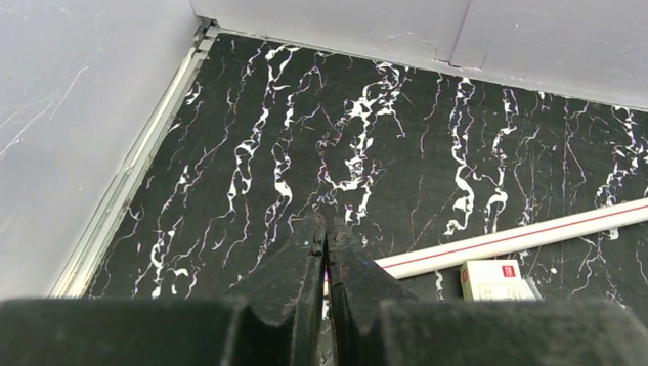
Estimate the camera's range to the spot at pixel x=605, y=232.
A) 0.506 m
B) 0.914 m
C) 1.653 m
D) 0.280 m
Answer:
A
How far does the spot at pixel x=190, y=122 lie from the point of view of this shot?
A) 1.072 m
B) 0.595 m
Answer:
B
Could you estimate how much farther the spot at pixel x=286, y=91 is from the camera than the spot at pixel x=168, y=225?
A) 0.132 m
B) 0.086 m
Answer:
B
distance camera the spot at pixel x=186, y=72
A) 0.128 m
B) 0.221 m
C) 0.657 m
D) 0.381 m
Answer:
C
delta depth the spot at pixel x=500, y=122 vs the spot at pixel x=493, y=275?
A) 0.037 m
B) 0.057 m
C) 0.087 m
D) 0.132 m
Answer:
D
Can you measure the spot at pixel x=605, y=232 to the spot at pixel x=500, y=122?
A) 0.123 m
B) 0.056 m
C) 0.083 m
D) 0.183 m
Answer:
D
